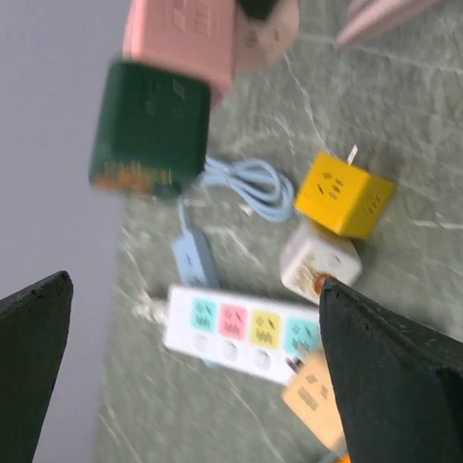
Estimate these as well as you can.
Cutting away the image from the top down, is the yellow cube near <343, 196> gone before the long white power strip?
=> yes
Turn this photo upside down. Is the yellow cube near <343, 196> then to the right or left of the gripper?
=> left
Suppose a light puff of air blows the yellow cube near <343, 196> slightly toward the camera's right. Do the yellow cube near <343, 196> and the long white power strip end up closer together or further apart?
=> further apart
